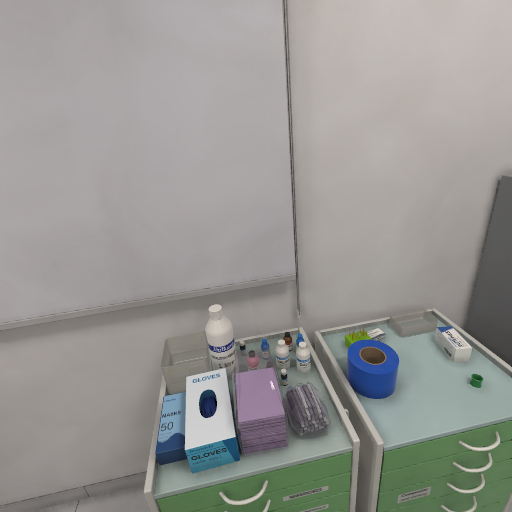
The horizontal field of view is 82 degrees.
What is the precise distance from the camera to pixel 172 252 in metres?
0.992

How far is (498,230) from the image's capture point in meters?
1.175

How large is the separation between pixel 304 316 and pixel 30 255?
100.3 cm

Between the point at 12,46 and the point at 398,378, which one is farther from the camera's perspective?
the point at 398,378

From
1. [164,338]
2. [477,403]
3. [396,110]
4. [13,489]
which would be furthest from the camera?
[13,489]

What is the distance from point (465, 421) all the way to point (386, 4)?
122.3 cm

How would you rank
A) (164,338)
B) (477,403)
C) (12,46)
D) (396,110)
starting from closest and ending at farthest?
(12,46) → (477,403) → (396,110) → (164,338)

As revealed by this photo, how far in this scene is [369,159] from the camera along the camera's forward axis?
102.9 cm

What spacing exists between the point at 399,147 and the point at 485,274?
2.329 ft

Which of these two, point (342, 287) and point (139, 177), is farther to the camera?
point (342, 287)

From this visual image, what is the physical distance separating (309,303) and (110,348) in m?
0.813

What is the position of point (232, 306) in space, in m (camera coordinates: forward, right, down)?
(1.168, -0.094, 0.201)

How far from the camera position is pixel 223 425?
0.753 meters

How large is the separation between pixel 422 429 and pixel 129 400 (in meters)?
1.112

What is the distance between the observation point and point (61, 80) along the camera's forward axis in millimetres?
763

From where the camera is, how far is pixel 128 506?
1.394 metres

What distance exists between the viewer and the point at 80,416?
1.254 meters

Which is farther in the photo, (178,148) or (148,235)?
(148,235)

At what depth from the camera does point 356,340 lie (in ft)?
3.642

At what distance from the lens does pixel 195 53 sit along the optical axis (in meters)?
0.788

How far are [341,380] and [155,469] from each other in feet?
1.987

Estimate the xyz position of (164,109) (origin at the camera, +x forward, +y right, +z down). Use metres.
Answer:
(0.827, -0.258, -0.413)

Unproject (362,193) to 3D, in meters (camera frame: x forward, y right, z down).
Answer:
(1.074, 0.390, -0.229)
